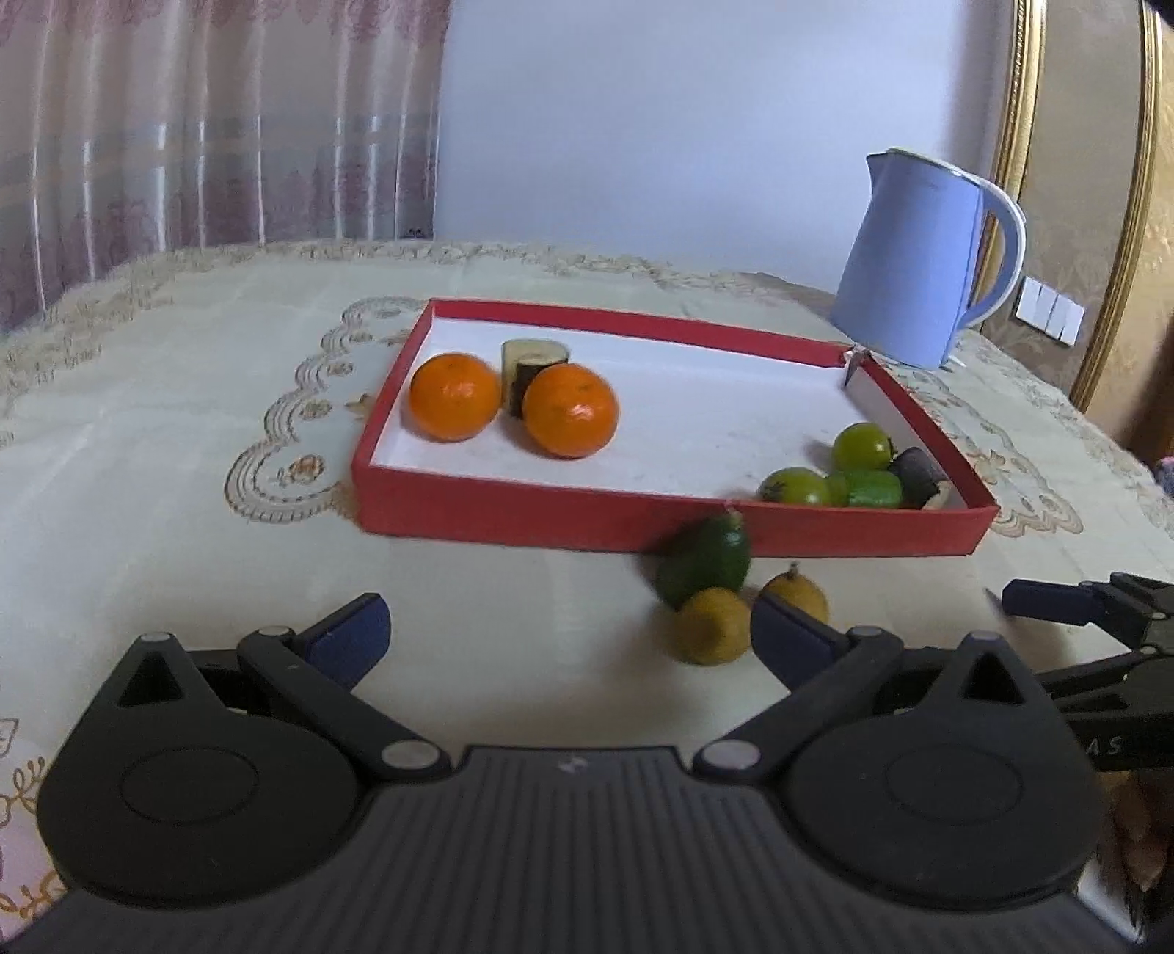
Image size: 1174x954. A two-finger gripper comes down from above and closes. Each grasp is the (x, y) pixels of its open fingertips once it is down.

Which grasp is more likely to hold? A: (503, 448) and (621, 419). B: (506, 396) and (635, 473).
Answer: A

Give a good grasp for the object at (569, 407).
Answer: [[494, 459], [623, 409]]

